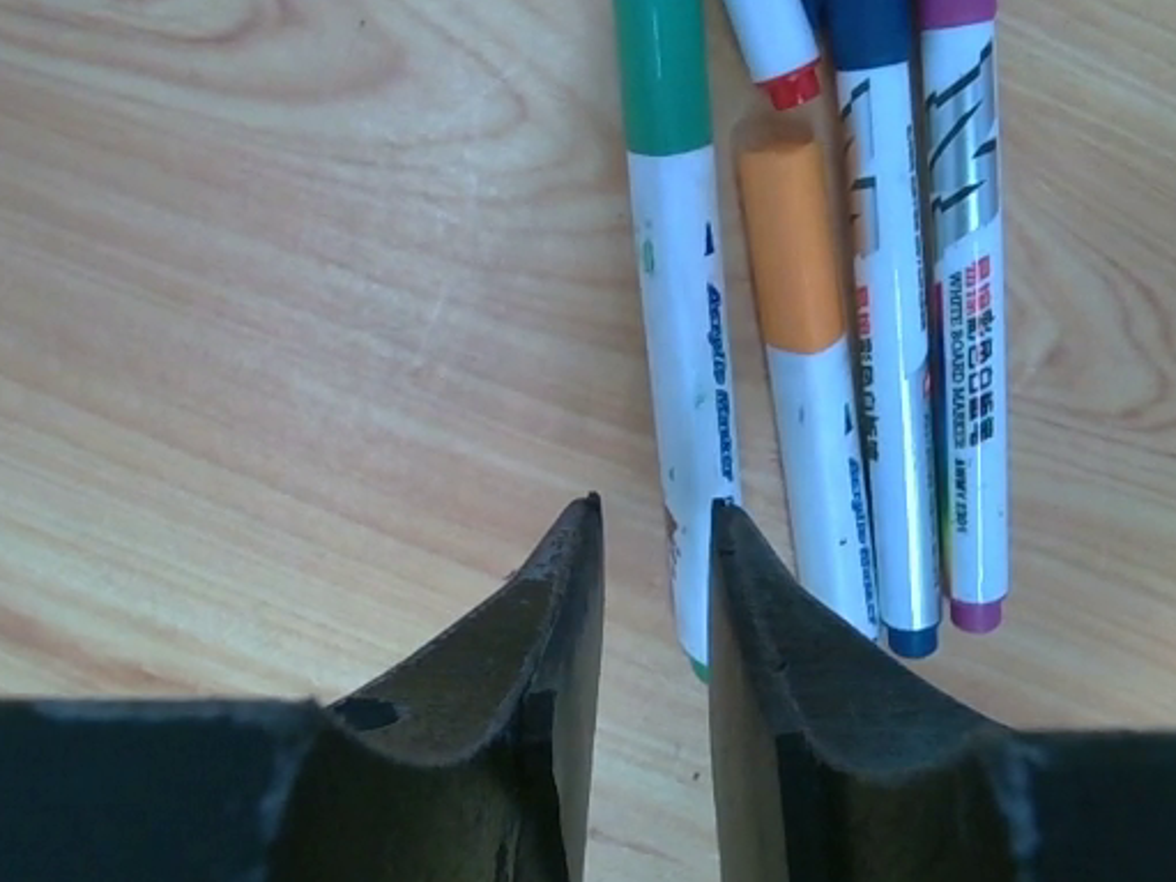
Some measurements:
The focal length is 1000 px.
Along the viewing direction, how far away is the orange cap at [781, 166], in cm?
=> Depth: 14.1 centimeters.
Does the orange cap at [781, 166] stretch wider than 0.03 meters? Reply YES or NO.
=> NO
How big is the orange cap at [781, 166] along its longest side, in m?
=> It measures roughly 0.033 meters.
